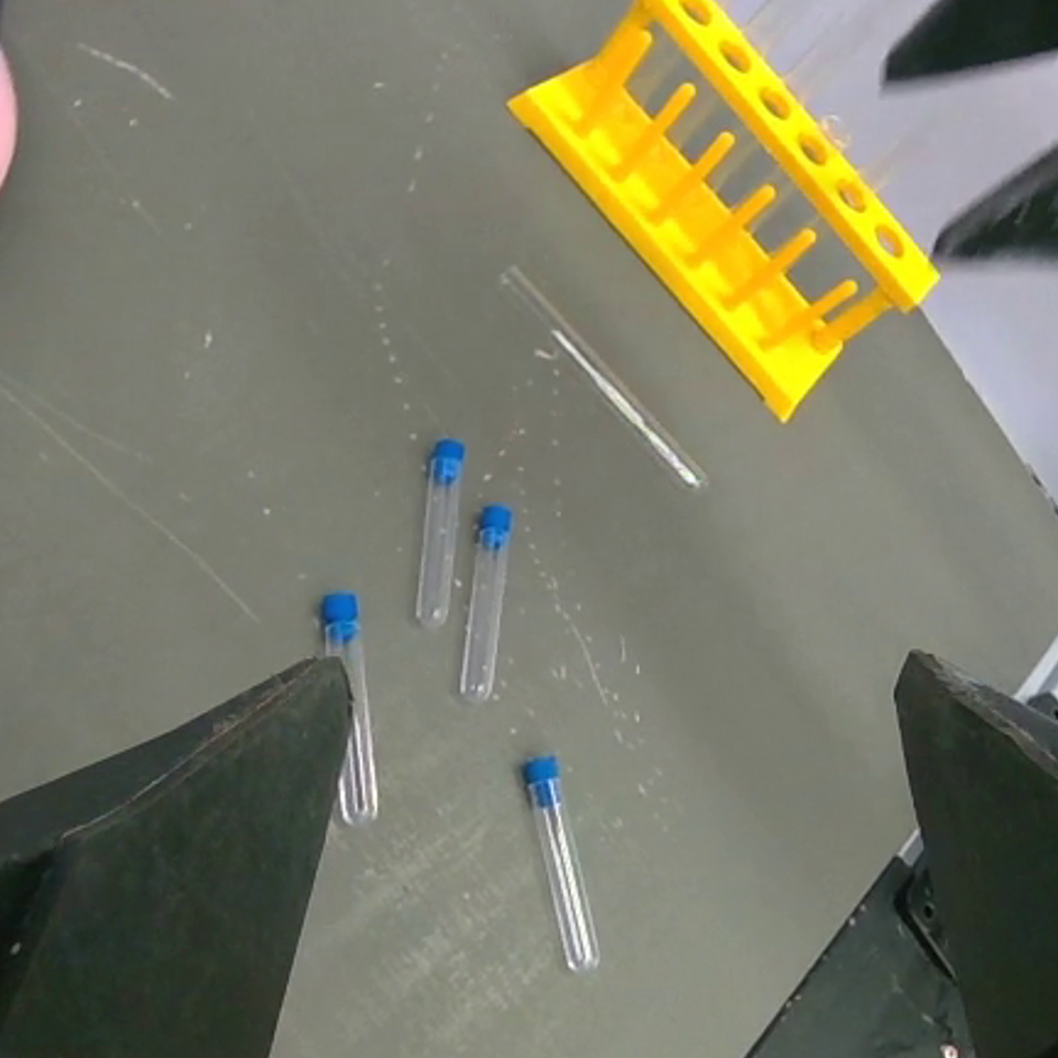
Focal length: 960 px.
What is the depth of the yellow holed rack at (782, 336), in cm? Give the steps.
Actual size: about 21.5 cm
Edge pixels: (605, 45), (855, 333)
Size in pixels = sqrt((855 - 605)^2 + (333 - 45)^2) = 381 px
Depth = focal length * actual size / size in pixels = 960 * 21.5 / 381 = 54.2 cm
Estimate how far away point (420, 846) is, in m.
0.362
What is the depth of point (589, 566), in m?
0.450
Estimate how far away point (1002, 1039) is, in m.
0.108
